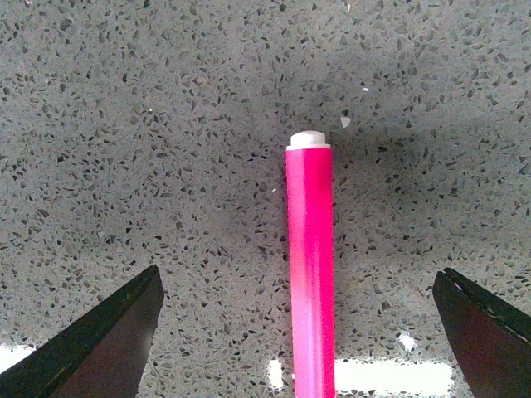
(1) In this image, is the pink pen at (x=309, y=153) less than 2 centimeters from the tips of the fingers? Write 1 for yes and 0 for no.
Solution: 0
